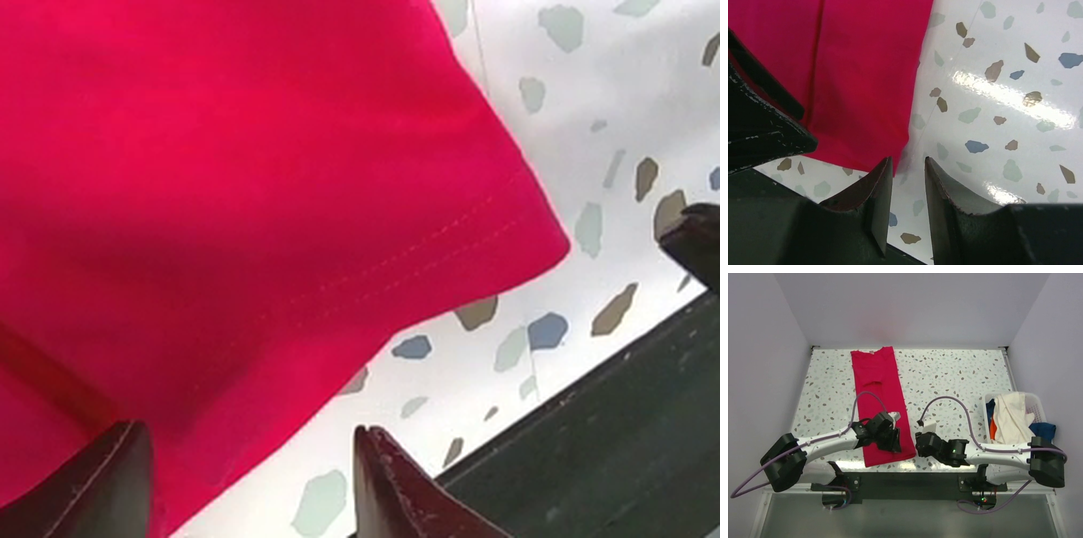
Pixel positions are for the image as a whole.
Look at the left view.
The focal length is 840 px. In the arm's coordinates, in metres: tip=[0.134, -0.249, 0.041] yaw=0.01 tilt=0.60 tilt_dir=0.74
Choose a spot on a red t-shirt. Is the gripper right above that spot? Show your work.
Red t-shirt: at (26, 103)
Spot straight below the gripper: (200, 376)
Error right in the image ≈ -0.025 m
Error up in the image ≈ 0.057 m
Image right, in the arm's axes = (cos(yaw), sin(yaw)) = (cos(0.01), sin(0.01)) = (1.000, 0.010)
Image up, in the arm's axes = (-sin(yaw), cos(yaw)) = (-0.010, 1.000)
Move = error right · image right + error up · image up = -0.025 · (1.000, 0.010) + 0.057 · (-0.010, 1.000) = (-0.026, 0.057) m
New position = tip + move = (0.134, -0.249) + (-0.026, 0.057) = (0.108, -0.192) m
Distance to move = √((-0.026)² + 0.057²) = 0.063 m
Lined up (within 0.02 m)? 0.063 ≥ 0.02, so no
